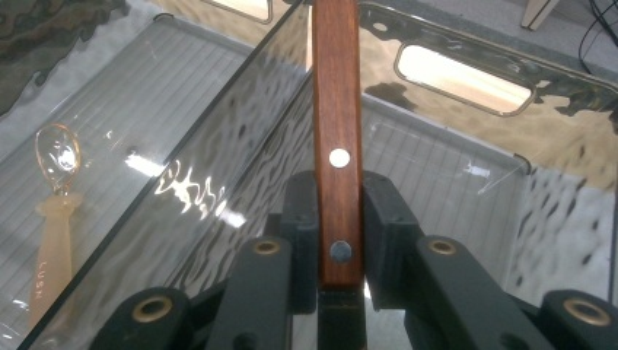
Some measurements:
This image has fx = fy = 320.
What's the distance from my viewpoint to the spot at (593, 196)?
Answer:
150 millimetres
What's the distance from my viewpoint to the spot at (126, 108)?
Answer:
239 millimetres
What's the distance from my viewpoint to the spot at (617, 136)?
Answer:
157 millimetres
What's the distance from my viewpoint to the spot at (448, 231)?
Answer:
205 millimetres
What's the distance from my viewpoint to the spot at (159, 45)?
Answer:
269 millimetres
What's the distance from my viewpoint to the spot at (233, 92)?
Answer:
162 millimetres
